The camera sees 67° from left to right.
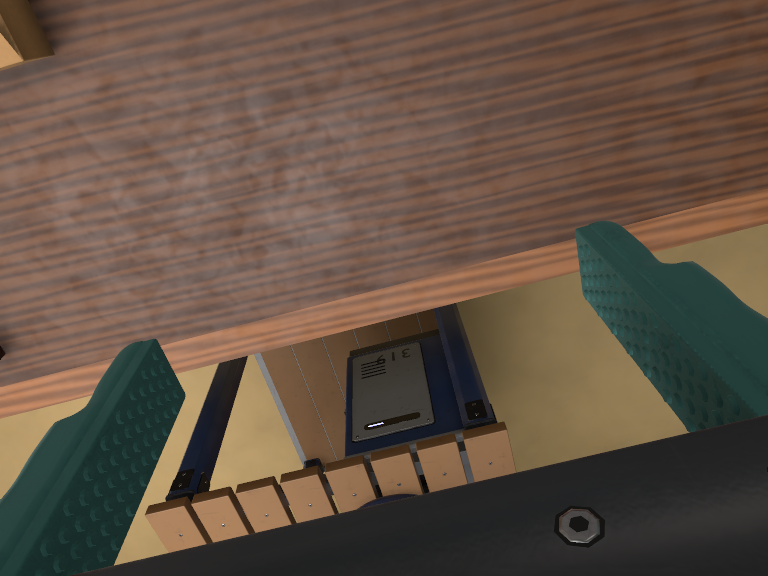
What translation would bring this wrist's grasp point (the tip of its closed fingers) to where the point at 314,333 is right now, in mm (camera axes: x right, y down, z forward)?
(-94, 57, 661)

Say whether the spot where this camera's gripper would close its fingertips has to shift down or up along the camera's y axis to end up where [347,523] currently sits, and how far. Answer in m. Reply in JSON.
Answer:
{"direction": "down", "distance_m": 0.019}

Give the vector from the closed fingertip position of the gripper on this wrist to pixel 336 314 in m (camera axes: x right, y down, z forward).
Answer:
(-0.062, 0.029, 0.649)

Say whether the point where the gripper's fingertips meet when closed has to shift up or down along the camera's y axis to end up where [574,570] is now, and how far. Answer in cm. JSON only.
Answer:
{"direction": "down", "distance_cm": 1.8}

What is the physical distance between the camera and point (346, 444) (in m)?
0.944

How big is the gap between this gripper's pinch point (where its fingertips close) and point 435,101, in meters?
0.578

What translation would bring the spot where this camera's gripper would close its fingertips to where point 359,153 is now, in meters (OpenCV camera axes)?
(-0.026, -0.171, 0.551)

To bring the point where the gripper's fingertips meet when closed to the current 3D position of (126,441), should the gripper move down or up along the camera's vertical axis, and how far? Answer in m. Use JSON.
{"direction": "down", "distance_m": 0.026}

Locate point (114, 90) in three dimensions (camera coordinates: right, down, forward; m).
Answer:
(-0.308, -0.225, 0.659)

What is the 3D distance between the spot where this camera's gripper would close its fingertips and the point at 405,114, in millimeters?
575

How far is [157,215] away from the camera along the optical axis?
0.726 metres

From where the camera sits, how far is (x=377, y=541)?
0.060 metres

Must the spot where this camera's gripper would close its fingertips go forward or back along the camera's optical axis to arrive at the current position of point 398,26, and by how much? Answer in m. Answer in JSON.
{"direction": "forward", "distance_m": 0.490}

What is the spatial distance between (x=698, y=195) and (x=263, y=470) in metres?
1.622

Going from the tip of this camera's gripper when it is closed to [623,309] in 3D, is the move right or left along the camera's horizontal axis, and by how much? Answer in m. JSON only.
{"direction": "right", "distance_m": 0.054}

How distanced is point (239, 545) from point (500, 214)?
0.713 m

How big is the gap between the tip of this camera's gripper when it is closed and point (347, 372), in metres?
0.990

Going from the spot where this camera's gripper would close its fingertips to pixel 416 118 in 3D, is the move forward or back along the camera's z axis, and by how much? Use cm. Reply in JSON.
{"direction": "forward", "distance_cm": 53.5}

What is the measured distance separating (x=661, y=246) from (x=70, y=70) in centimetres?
76.1

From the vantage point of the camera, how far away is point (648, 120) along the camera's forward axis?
701 millimetres
